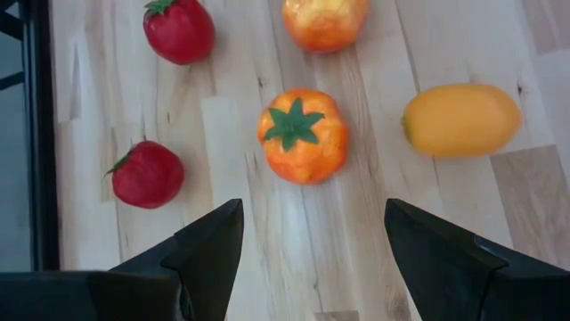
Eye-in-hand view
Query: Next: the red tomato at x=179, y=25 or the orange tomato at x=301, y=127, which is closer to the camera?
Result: the orange tomato
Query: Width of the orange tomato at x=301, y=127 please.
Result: 6.7cm
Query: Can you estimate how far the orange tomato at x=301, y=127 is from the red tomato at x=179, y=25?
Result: 16.4cm
